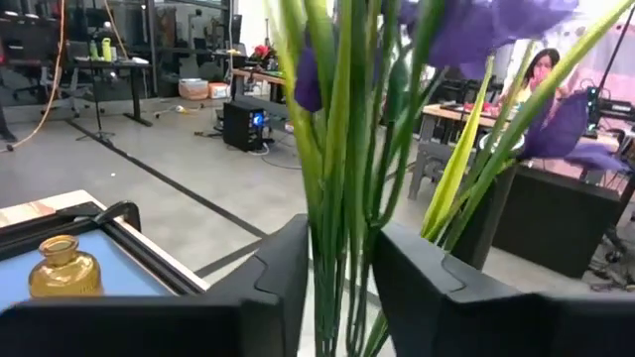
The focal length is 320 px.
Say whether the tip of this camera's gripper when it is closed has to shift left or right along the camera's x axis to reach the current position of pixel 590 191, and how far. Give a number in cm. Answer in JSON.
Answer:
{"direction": "right", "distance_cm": 162.7}

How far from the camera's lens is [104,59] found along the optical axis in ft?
11.101

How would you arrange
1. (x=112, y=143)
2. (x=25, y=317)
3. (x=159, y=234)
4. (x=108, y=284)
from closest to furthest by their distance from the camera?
(x=25, y=317) < (x=108, y=284) < (x=159, y=234) < (x=112, y=143)

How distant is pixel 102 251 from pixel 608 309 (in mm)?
630

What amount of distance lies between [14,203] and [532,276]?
10.938 ft

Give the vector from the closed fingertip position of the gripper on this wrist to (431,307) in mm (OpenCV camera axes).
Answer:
(13, 9, -43)

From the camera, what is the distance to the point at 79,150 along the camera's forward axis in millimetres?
2961

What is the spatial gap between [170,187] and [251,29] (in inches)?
98.50

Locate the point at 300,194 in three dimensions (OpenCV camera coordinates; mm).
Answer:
(-127, 161, 2663)

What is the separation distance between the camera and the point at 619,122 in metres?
2.296

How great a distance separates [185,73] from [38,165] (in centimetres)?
273.3

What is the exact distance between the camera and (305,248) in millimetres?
82

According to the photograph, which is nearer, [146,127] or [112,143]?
[112,143]

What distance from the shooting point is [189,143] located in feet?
11.400

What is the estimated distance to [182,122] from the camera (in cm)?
420.4

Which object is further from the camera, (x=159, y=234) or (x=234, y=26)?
(x=234, y=26)

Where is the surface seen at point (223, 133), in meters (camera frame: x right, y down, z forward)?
(-1.025, -0.468, 3.605)

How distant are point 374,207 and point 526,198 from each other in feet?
7.755

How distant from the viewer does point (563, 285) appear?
1.972 m

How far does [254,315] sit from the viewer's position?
1.55 inches

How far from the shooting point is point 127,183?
2.480 metres

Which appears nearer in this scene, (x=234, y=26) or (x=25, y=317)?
(x=25, y=317)

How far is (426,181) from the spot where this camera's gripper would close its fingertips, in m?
3.223

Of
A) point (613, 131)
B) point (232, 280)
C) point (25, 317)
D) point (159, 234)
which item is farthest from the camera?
point (613, 131)

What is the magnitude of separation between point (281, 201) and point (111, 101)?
300.2cm

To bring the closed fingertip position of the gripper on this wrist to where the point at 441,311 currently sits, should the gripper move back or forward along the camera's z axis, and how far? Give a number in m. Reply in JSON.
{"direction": "back", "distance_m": 0.047}

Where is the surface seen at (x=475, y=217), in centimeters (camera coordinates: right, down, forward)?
(52.1, 13.8, 104.4)
